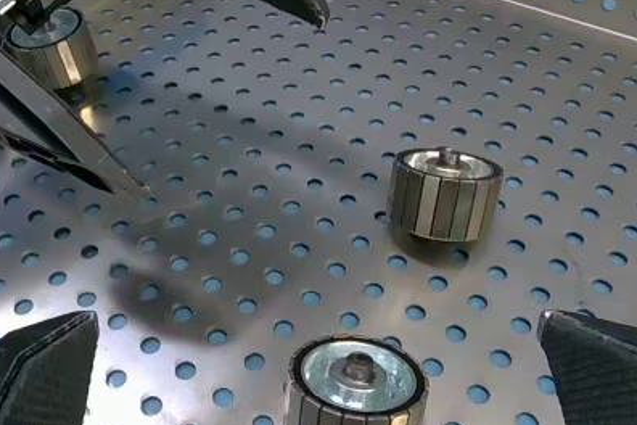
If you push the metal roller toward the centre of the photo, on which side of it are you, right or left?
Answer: right
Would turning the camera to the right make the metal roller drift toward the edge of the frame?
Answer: no
